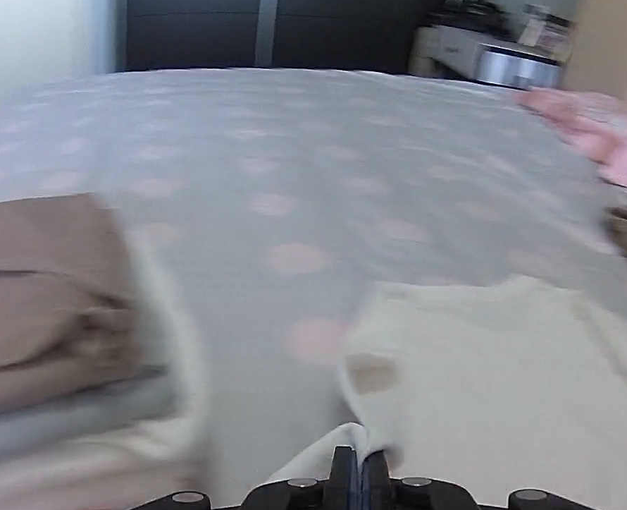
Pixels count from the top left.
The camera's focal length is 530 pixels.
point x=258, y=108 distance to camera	1140 millimetres
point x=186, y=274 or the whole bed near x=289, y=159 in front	point x=186, y=274
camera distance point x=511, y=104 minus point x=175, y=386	1223 millimetres
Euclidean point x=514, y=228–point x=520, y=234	19 millimetres
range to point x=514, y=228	775 millimetres
